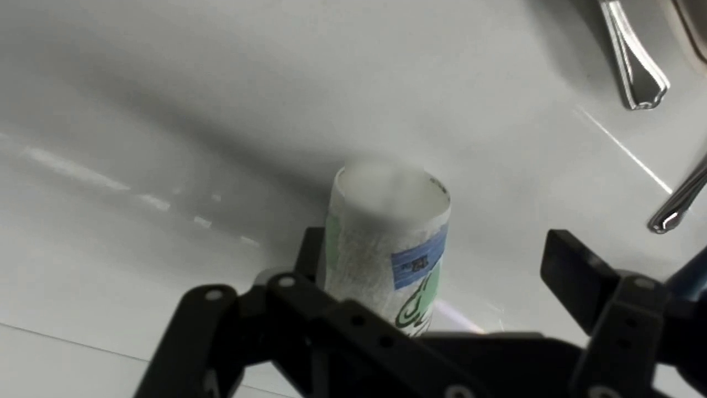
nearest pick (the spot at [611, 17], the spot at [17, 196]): the spot at [611, 17]
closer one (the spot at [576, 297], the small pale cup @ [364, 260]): the spot at [576, 297]
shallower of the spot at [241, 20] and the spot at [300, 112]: the spot at [241, 20]
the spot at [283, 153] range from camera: 22.2 centimeters
